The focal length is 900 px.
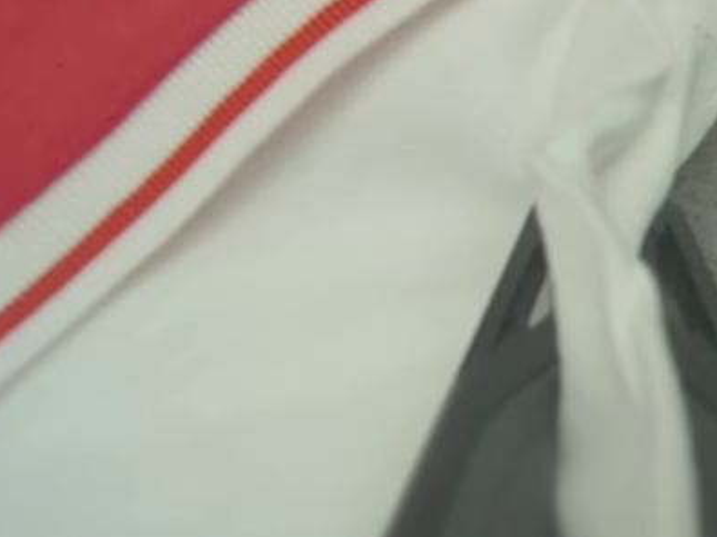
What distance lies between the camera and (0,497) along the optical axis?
11.8 centimetres

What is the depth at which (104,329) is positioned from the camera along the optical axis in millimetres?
122

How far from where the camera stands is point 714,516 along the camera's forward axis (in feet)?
0.209

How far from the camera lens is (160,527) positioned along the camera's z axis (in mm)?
107

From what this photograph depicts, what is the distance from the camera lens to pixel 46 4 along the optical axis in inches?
6.27

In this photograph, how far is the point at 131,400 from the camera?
0.116 meters
